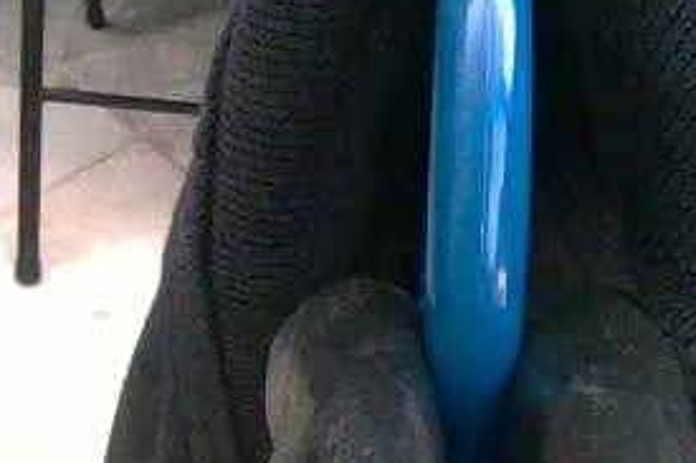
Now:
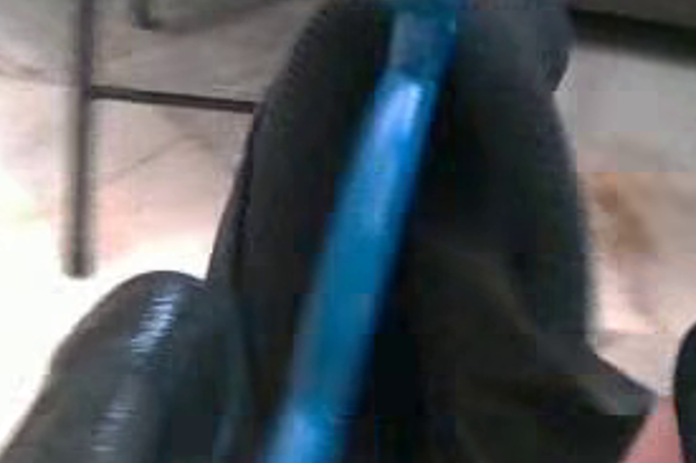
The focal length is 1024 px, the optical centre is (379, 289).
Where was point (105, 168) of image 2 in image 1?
[55, 170]
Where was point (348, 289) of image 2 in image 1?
moved
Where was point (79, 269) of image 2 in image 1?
[33, 274]
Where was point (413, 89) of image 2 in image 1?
moved
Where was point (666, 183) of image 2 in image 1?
hidden
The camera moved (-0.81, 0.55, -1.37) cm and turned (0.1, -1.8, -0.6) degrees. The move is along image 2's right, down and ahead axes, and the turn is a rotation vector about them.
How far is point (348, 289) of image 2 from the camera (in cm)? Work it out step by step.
Same point in image 1: it moved, so can't triangulate
Estimated depth: about 10.5 cm
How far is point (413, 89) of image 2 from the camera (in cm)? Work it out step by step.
Same point in image 1: it moved, so can't triangulate
Estimated depth: about 10.6 cm
